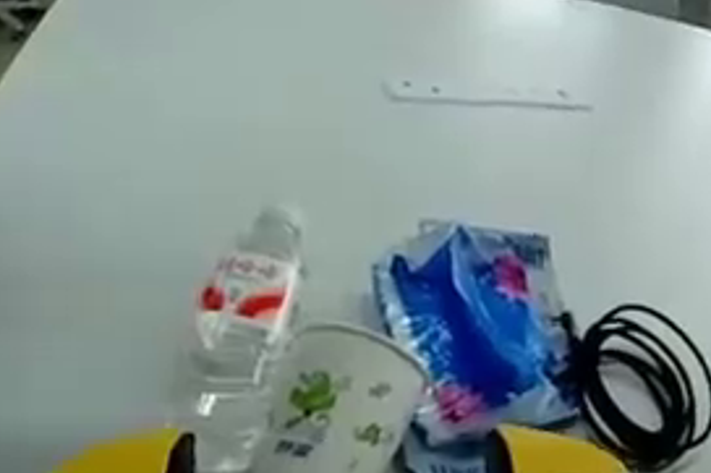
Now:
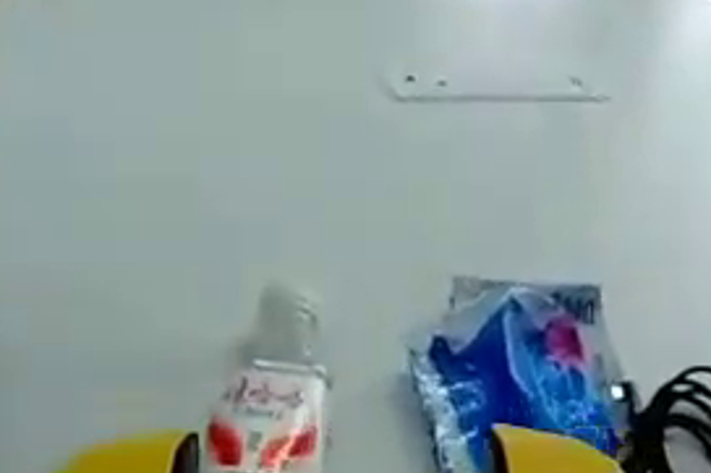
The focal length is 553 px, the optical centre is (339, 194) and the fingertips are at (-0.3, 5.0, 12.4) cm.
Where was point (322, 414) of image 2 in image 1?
[293, 288]
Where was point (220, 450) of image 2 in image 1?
[206, 302]
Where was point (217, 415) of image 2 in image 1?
[209, 281]
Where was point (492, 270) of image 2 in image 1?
[453, 218]
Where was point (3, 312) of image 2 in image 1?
[46, 232]
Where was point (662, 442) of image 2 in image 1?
[598, 369]
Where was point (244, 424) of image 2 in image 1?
[228, 283]
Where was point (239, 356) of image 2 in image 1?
[232, 249]
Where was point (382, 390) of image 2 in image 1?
[351, 303]
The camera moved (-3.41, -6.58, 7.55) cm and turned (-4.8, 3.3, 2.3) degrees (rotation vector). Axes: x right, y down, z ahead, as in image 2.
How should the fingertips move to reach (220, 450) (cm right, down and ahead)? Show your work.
Match in image 1: (206, 302)
Lens distortion: too large to triangulate
Estimated depth ≈ 19.9 cm
Right of the camera ≈ -4.7 cm
Down from the camera ≈ 10.2 cm
From the fingertips = (right, down, depth) - fingertips = (-4.7, 10.2, 19.9) - (-0.3, 5.0, 12.4) = (-4.4, 5.2, 7.5) cm
Is that point where the fingertips would close? no
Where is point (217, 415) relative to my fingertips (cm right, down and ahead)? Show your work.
Match in image 1: (209, 281)
Lens distortion: too large to triangulate
Estimated depth ≈ 21.4 cm
Right of the camera ≈ -5.1 cm
Down from the camera ≈ 9.3 cm
From the fingertips = (right, down, depth) - fingertips = (-5.1, 9.3, 21.4) - (-0.3, 5.0, 12.4) = (-4.8, 4.3, 9.0) cm
Is that point where the fingertips would close? no
